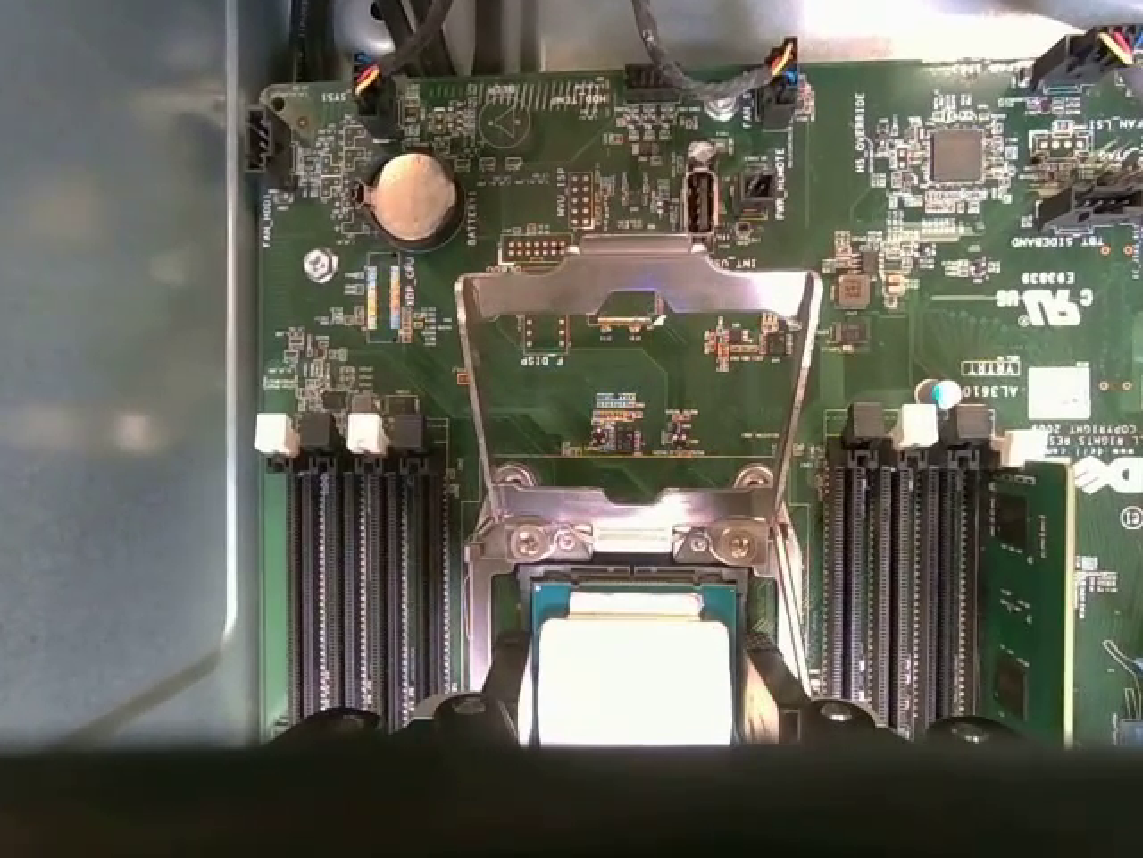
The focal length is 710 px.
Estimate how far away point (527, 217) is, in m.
0.16
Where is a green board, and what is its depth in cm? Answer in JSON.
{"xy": [993, 304], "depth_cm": 15.6}
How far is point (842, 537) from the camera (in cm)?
15.7
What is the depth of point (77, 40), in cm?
11.5
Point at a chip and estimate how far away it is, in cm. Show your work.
Location: (958, 147)
Endpoints: (931, 156), (983, 156)
Apparent span = 983 - 931 = 52 px
Physical span: about 1.1 cm
Distance from the camera = focal length * physical span / apparent span = 710 * 1.1 / 52 = 15.0 cm
